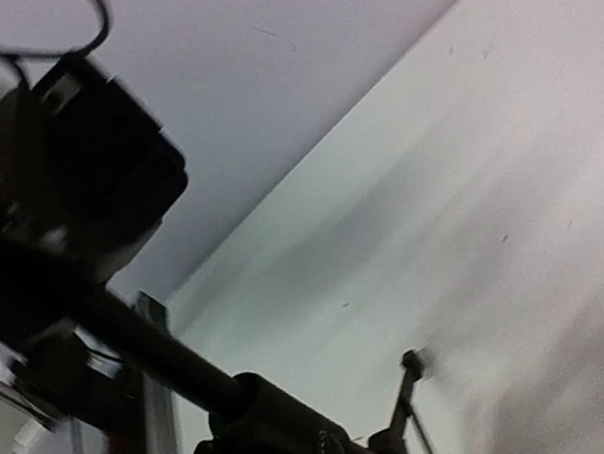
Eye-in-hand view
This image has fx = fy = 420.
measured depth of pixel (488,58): 43.1cm
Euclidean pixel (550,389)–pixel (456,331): 7.7cm
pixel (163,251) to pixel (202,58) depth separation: 8.6cm
